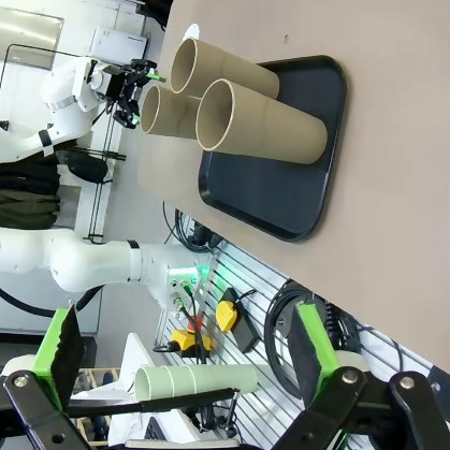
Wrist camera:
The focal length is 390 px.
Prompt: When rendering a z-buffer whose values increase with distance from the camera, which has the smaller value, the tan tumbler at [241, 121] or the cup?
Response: the tan tumbler

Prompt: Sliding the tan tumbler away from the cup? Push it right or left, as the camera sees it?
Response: right

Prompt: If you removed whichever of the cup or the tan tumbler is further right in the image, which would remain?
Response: the cup

